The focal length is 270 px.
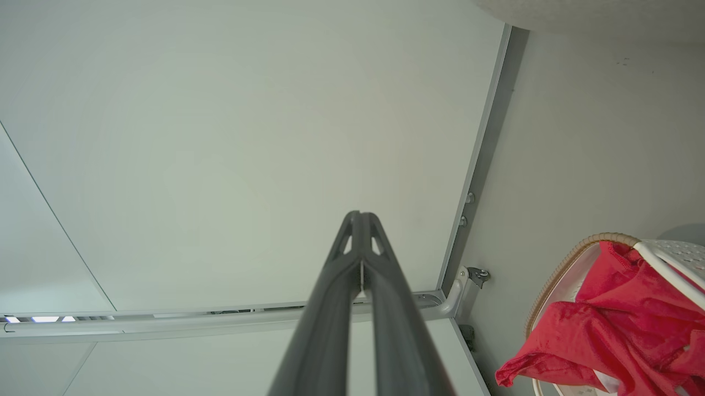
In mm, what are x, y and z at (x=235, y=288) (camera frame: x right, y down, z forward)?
(-371, 295, 869)

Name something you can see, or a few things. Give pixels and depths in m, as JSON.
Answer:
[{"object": "clothing", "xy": [606, 324], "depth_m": 0.314}, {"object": "basket", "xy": [560, 273], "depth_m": 0.395}]

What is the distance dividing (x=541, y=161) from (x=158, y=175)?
90.3cm

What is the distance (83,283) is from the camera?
0.766m

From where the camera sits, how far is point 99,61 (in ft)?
1.711

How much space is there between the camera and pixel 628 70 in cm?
41.7

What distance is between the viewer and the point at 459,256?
996 millimetres

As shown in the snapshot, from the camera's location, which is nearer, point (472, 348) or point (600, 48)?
point (600, 48)

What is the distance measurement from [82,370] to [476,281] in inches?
43.53

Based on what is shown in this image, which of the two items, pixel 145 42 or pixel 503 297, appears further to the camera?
pixel 503 297

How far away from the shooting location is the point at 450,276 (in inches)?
41.61

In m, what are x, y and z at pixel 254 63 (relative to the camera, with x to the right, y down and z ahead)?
(-0.207, -0.285, 0.575)

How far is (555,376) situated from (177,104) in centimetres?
81.7

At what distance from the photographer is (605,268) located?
335mm

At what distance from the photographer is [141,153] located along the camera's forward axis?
620mm

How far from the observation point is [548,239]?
0.595 metres

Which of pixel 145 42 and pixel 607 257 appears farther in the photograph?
pixel 145 42

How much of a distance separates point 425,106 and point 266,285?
0.722 m
